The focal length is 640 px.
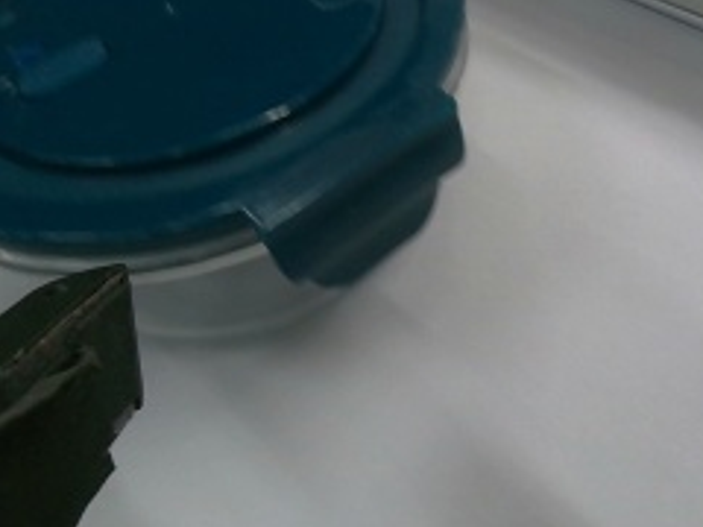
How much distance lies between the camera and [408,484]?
0.514 feet

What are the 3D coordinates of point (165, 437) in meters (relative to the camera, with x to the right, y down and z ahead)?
(-0.049, 0.046, 0.173)

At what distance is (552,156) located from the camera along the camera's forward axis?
8.35 inches

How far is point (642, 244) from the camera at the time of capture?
18.6 cm

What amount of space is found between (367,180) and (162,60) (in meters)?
0.065

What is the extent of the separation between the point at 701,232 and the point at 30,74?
0.621ft

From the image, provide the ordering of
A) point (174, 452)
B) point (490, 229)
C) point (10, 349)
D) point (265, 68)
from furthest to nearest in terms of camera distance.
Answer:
point (490, 229)
point (174, 452)
point (265, 68)
point (10, 349)

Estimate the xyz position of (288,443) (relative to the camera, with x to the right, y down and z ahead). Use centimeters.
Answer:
(-1.6, 4.7, 16.7)

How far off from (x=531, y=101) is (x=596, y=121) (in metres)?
0.024

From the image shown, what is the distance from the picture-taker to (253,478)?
0.534ft

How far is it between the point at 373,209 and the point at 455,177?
8.9 cm

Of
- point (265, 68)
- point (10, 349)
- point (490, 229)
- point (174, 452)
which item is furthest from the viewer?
point (490, 229)

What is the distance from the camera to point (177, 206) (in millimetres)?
128

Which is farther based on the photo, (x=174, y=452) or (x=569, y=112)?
(x=569, y=112)

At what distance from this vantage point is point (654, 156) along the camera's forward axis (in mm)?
206

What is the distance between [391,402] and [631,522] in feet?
0.209

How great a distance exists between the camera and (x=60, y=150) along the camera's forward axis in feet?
0.461

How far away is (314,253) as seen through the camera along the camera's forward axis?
128mm

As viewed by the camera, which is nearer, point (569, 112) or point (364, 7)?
point (364, 7)

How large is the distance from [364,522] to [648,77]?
18.4 centimetres

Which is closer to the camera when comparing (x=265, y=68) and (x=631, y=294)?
(x=265, y=68)

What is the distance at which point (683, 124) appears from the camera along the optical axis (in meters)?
0.212

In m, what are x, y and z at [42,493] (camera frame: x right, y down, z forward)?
(-0.032, 0.024, 0.069)
